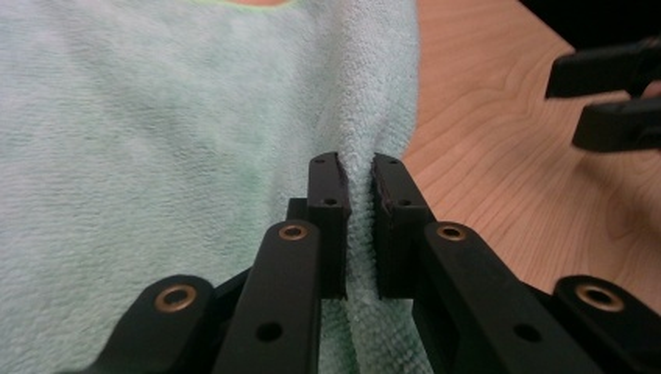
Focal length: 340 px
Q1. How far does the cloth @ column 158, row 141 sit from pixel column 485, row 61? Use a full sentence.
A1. The cloth @ column 158, row 141 lies at a distance from pixel column 485, row 61 of about 26.3 cm.

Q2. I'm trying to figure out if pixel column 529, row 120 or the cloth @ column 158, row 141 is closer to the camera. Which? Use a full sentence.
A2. Of pixel column 529, row 120 and the cloth @ column 158, row 141, nearest the camera position is the cloth @ column 158, row 141.

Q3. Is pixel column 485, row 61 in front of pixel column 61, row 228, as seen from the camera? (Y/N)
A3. N.

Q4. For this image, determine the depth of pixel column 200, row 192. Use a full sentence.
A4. Relative to the camera, pixel column 200, row 192 sits at a depth of 11.7 cm.

